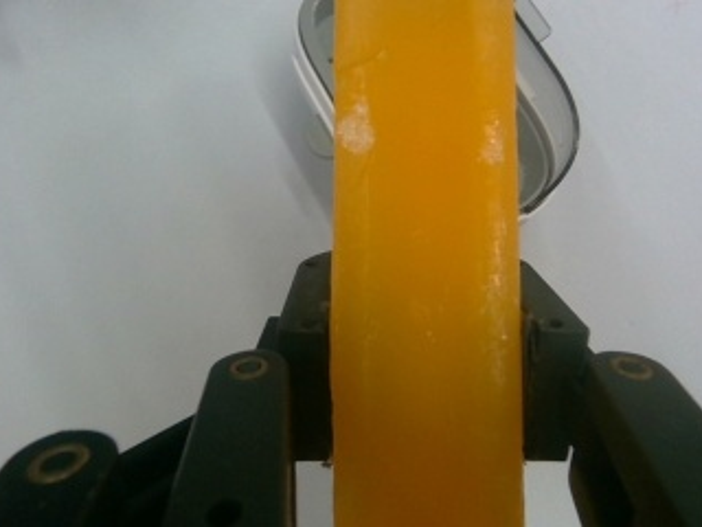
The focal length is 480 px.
depth of the spot at pixel (x=279, y=258)
I need it in cm.
Answer:
22.3 cm
depth of the spot at pixel (x=646, y=249)
I need it in cm.
Answer:
22.5 cm
depth of the dish at (x=551, y=121)
I need it in cm.
Answer:
18.1 cm
depth of the spot at pixel (x=652, y=464)
I need it in cm.
Answer:
5.1 cm
depth of the spot at pixel (x=227, y=99)
I need it in cm.
Answer:
24.0 cm
depth of the spot at pixel (x=82, y=422)
I need it in cm.
Answer:
20.6 cm
Less than 10 cm from the camera: is that where the spot at pixel (x=299, y=222) is? (yes/no)
Answer:
no
camera to the spot at pixel (x=264, y=146) distance pls
I need it in cm.
Answer:
23.5 cm
